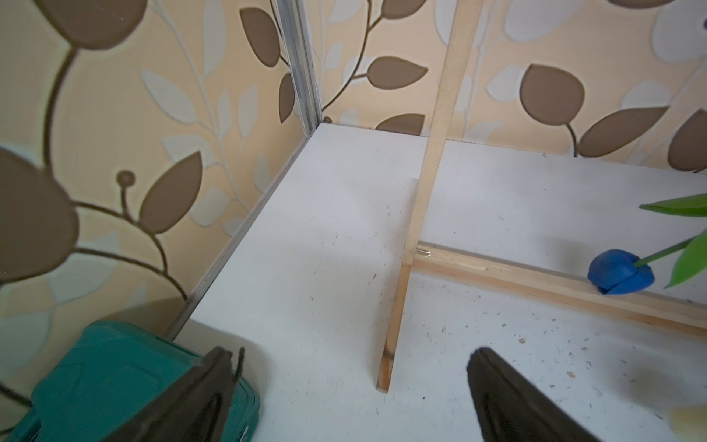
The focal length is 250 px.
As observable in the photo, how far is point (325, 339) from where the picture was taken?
10.85 inches

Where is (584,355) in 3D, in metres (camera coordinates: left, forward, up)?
(-0.235, 0.250, -0.128)

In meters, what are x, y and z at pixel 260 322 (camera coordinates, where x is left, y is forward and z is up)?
(0.109, 0.292, -0.114)

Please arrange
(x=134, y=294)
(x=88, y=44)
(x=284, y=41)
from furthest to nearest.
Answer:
(x=284, y=41) > (x=134, y=294) > (x=88, y=44)

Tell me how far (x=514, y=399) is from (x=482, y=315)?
23.9cm

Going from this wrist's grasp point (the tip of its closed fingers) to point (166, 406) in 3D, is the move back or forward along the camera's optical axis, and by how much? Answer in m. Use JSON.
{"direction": "back", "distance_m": 0.030}

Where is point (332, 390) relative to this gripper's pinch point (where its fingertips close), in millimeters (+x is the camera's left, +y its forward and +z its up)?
(21, 151, -109)

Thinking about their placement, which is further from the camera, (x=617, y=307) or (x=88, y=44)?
(x=617, y=307)

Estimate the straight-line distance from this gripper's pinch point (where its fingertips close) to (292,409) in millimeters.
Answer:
198

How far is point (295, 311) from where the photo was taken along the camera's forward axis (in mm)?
297

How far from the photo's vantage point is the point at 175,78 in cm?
27.7

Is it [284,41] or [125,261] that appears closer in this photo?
[125,261]

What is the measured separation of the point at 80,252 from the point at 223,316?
0.476 ft

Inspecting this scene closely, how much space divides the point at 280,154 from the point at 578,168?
0.523 m

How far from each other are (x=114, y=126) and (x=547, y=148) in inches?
24.33

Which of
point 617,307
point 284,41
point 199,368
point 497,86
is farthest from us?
point 284,41

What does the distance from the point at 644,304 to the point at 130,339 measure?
496mm

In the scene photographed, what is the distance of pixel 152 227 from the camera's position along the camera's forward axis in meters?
0.287

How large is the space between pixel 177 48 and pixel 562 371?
0.513m

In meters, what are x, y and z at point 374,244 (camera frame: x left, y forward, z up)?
(-0.031, 0.346, -0.032)

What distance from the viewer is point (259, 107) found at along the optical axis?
0.410 metres

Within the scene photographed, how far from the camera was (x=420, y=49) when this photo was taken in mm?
413

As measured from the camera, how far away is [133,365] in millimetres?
223

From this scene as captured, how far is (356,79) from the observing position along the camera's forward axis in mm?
486

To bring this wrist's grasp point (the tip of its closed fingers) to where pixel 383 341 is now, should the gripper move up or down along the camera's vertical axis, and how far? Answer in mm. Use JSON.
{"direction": "down", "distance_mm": 74}

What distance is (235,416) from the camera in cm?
19.9
